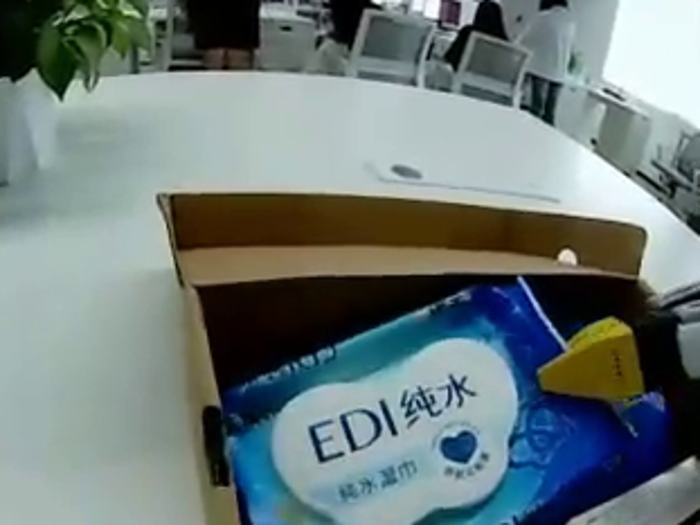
**Question:** What's the camera depth reading for the point at 604,206, in inches?
**Answer:** About 28.2 in

**Question:** What's the length of the vector from the point at 86,104 to the point at 604,206, in inches?
**Answer:** About 34.7 in

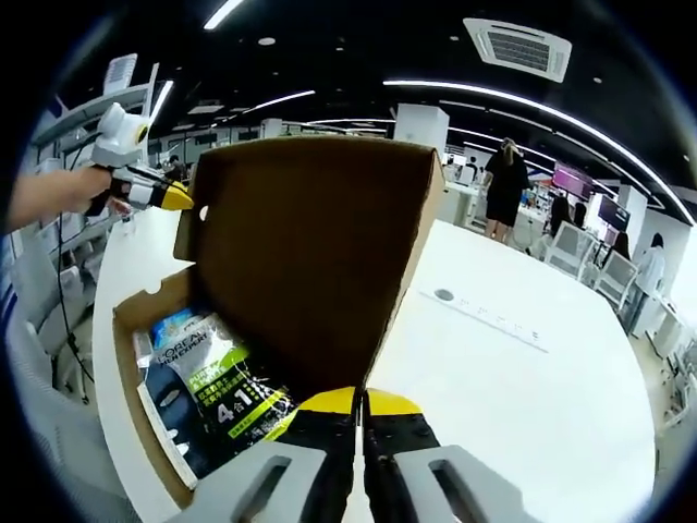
**Question:** What's the camera depth reading for the point at 225,340, in inches?
**Answer:** About 7.8 in

**Question:** What's the length of the vector from the point at 503,453 to the point at 339,307, in inches?
**Answer:** About 10.1 in

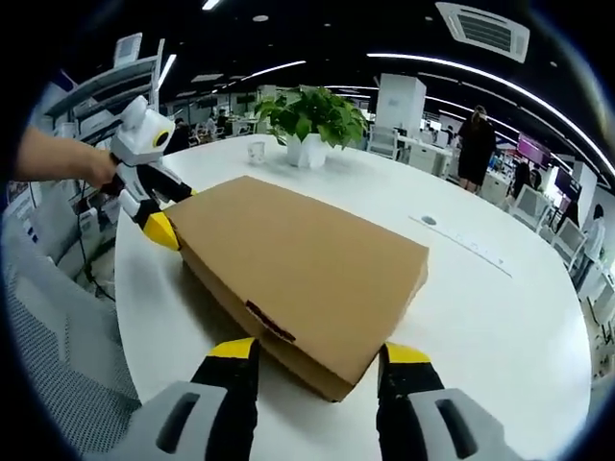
**Question:** What's the camera depth reading for the point at 266,86, in inches?
**Answer:** About 197.7 in

**Question:** What's the length of the vector from the point at 266,86 to the point at 380,138, in inches?
**Answer:** About 195.8 in

